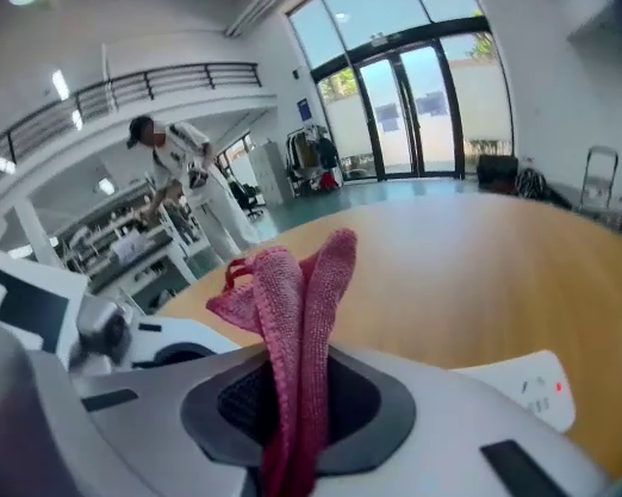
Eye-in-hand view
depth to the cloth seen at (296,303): 0.09 m.
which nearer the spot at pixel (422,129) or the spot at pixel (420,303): The spot at pixel (420,303).
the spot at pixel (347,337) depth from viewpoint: 0.16 m.
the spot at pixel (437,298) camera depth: 0.17 m.
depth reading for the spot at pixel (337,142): 3.59 m.
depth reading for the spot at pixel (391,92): 2.51 m.
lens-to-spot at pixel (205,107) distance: 2.54 m.
